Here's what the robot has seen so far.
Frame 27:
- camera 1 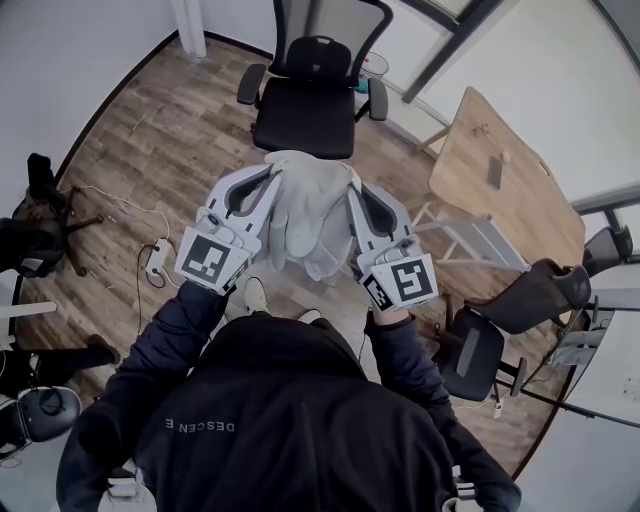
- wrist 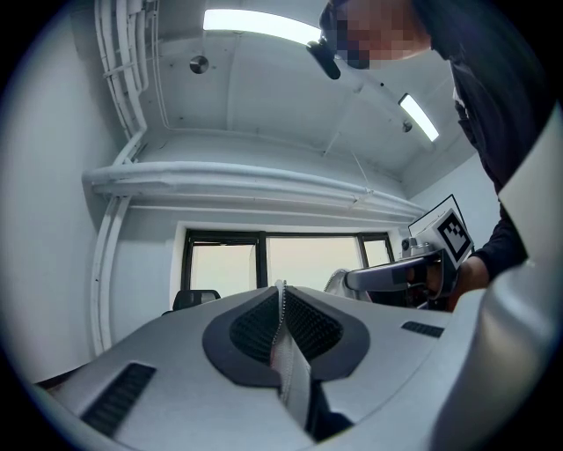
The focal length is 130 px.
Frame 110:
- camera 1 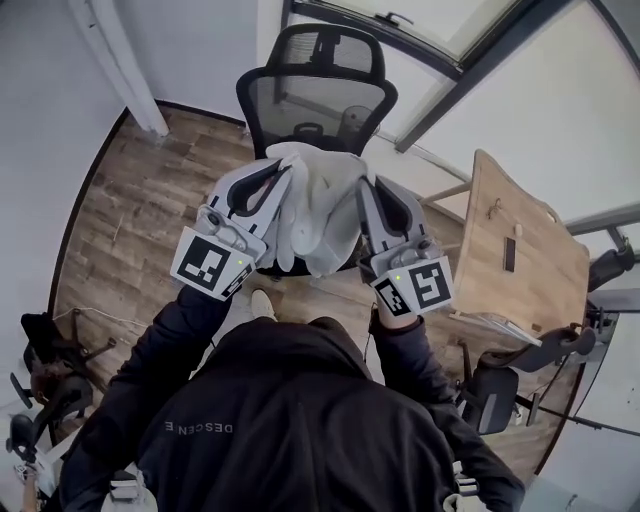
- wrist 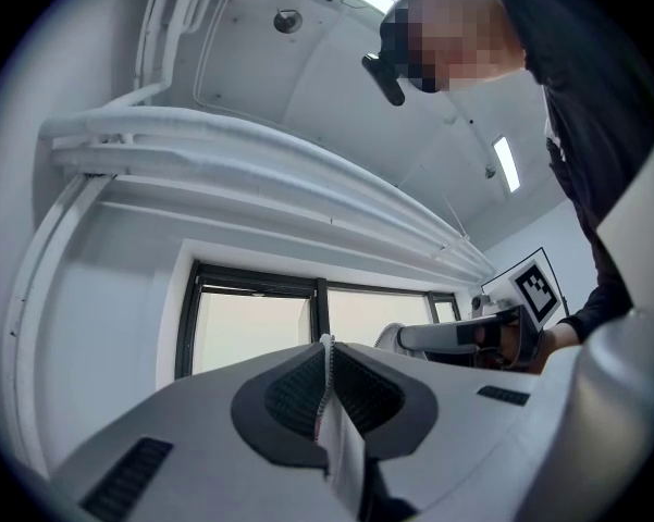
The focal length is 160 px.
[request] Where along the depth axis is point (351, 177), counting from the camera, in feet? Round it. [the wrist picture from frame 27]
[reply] roughly 7ft
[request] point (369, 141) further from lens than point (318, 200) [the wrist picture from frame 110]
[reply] yes
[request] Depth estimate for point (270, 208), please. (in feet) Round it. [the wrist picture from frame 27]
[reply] roughly 5ft
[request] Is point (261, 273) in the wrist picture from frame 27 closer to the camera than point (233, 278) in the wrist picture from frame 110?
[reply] no
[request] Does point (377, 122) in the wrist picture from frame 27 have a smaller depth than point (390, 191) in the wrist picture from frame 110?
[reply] no
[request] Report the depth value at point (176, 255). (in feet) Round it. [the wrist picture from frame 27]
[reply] roughly 4ft
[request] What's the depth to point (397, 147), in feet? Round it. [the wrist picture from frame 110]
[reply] roughly 6ft
